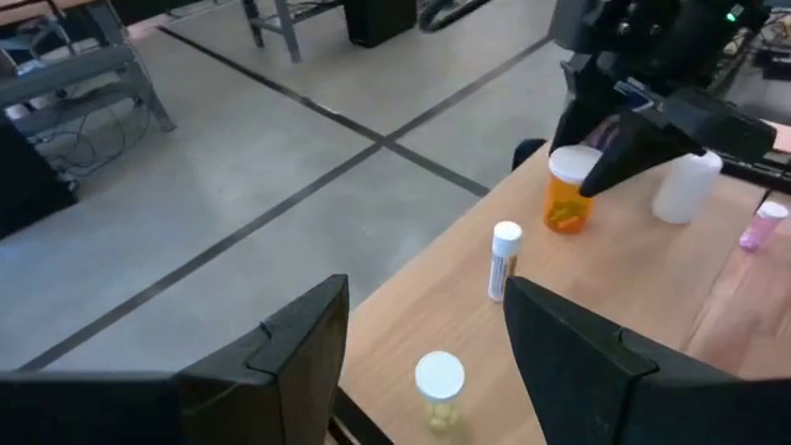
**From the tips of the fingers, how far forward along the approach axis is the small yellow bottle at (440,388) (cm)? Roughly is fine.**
About 7 cm.

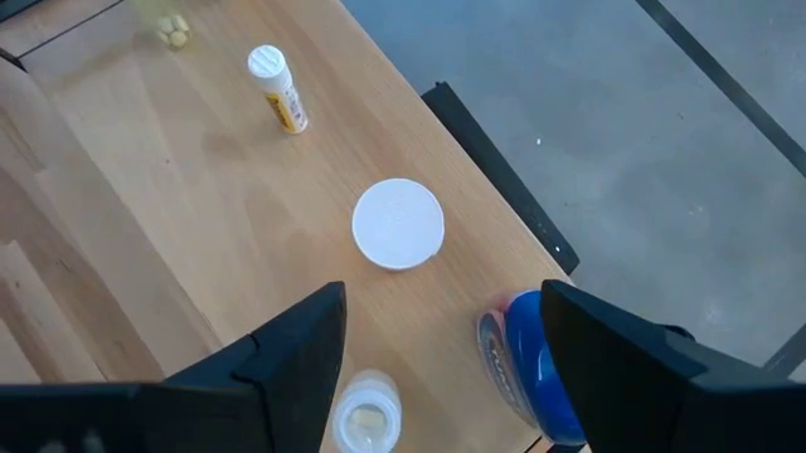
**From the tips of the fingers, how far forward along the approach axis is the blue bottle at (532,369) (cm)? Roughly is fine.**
About 4 cm.

